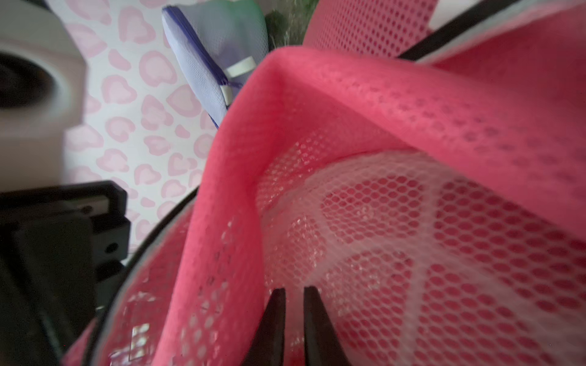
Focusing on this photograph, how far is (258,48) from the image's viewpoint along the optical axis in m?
0.28

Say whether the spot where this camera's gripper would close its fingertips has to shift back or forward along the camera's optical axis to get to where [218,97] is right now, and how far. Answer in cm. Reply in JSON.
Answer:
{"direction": "forward", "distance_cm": 17.3}

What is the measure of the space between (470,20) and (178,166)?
0.64 meters

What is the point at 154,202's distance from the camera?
1.963 feet

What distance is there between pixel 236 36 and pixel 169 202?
515 millimetres

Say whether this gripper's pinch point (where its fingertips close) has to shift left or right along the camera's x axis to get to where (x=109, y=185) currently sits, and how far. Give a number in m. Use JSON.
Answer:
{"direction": "left", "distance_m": 0.103}

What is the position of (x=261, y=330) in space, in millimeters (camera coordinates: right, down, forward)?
(-10, 45, 67)

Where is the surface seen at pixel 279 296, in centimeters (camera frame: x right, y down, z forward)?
(-0.4, 4.1, 8.0)

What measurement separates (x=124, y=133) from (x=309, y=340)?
0.61 m

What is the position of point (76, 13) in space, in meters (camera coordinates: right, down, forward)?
(-0.396, -0.294, 0.379)

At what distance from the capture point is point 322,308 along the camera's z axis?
0.08 metres

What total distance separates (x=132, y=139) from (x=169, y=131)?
0.276 ft

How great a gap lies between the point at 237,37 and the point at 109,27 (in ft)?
1.12

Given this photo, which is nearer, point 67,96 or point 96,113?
point 67,96

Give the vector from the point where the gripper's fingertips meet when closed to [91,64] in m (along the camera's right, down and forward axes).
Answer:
(-0.408, -0.278, 0.322)

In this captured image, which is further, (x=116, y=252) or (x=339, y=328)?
(x=116, y=252)

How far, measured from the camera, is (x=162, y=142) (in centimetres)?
53.5

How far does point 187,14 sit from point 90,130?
40.4 centimetres

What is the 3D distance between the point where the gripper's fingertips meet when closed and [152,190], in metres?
0.63

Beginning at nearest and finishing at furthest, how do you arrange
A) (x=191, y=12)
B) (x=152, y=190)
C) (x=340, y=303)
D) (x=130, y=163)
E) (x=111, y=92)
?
(x=340, y=303) < (x=191, y=12) < (x=111, y=92) < (x=130, y=163) < (x=152, y=190)

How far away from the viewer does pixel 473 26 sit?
0.07m

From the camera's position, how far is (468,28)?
0.218ft

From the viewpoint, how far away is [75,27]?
1.266 ft

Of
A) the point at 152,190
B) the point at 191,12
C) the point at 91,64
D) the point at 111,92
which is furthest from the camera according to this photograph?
the point at 152,190

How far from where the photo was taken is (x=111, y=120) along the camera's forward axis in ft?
1.55

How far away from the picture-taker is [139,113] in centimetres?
48.7

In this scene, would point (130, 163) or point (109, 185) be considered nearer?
point (109, 185)
